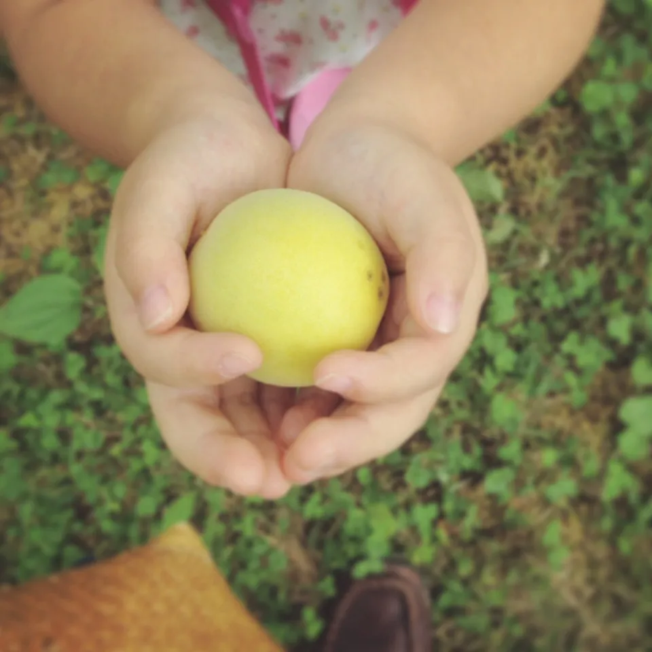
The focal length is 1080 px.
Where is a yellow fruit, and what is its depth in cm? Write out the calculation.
Location: (289, 281)
Opposite edges: (198, 240), (379, 323)
Apparent size = √((379 - 198)² + (323 - 240)²) = 199 px
Physical size ≈ 5.0 cm
Distance from the camera = focal length × physical size / apparent size = 1080 × 5.0 / 199 = 27.1 cm
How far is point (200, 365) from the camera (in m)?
0.262
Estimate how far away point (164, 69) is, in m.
0.339
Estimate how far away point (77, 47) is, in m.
0.357
